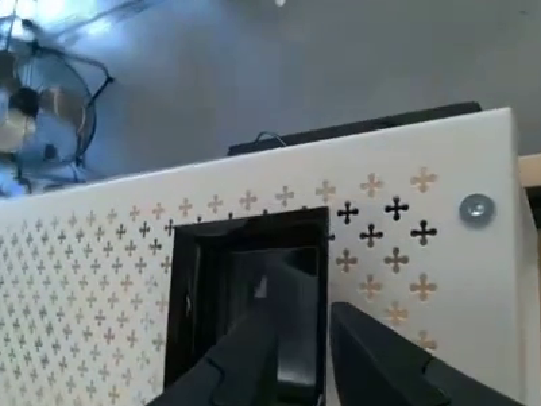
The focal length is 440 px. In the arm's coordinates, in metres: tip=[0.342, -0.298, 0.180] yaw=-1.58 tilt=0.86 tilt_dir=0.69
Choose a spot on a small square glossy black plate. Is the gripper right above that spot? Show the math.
Small square glossy black plate: pixel (231, 292)
Going straight down, the gripper lands at: (359, 324)
Gap right in the picture ≈ -0.041 m
Gap up in the picture ≈ 0.013 m
Picture right, in the arm's axes = (cos(yaw), sin(yaw)) = (cos(-1.58), sin(-1.58)) = (-0.009, -1.000)
Picture up, in the arm's axes = (-sin(yaw), cos(yaw)) = (1.000, -0.009)
Move = gap right × picture right + gap up × picture up = -0.041 × (-0.009, -1.000) + 0.013 × (1.000, -0.009) = (0.013, 0.041) m
New position = tip + move = (0.342, -0.298) + (0.013, 0.041) = (0.355, -0.257) m
Distance to move = √(0.013² + 0.041²) = 0.043 m
Lined up (within 0.02 m)? 0.043 ≥ 0.02, so no
